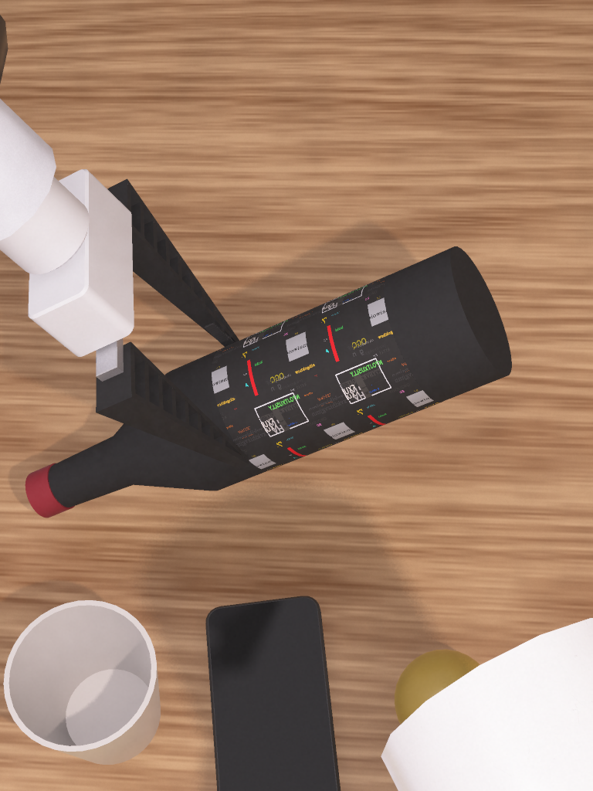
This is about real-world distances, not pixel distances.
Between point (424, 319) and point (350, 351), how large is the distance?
4.5cm

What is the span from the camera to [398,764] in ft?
1.560

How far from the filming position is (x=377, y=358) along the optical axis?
75.7 centimetres

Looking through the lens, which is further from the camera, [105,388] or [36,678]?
[36,678]

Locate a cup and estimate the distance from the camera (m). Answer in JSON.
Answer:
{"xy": [85, 682], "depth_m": 0.853}

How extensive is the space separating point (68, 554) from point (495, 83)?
1.513ft

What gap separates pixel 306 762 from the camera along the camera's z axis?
813 mm

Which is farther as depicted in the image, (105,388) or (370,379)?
(370,379)

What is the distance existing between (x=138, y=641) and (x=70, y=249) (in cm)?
24.0

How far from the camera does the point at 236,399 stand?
0.788 metres

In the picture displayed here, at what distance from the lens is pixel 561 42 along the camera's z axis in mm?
1054

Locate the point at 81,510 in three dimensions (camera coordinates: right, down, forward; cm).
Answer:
(-13.8, 7.4, 91.1)

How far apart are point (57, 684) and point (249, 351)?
0.227 meters

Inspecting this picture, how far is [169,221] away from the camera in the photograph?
3.322 feet

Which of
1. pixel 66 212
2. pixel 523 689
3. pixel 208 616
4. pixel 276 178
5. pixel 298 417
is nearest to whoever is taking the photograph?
pixel 523 689

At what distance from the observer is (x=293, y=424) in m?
0.783

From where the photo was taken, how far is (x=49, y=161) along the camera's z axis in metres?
0.655

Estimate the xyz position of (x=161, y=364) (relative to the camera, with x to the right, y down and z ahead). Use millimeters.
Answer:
(-91, -20, 957)
